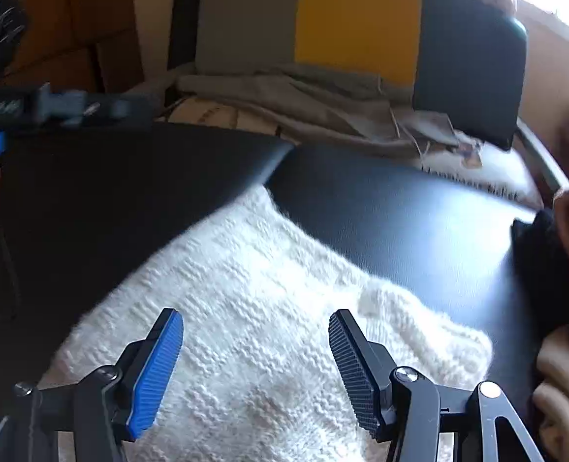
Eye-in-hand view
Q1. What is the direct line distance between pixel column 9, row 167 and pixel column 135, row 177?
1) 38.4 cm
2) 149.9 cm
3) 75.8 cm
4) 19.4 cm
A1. 1

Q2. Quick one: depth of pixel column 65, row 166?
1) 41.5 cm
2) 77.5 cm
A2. 1

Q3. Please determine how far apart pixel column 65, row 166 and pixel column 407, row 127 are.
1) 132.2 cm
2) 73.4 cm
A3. 2

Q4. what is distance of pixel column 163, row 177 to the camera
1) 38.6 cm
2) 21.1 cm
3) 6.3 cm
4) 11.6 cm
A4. 1

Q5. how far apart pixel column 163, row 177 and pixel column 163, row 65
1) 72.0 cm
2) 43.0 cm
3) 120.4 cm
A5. 3

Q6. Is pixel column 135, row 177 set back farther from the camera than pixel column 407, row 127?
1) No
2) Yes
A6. 1

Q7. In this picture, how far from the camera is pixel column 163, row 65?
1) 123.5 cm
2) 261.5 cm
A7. 1

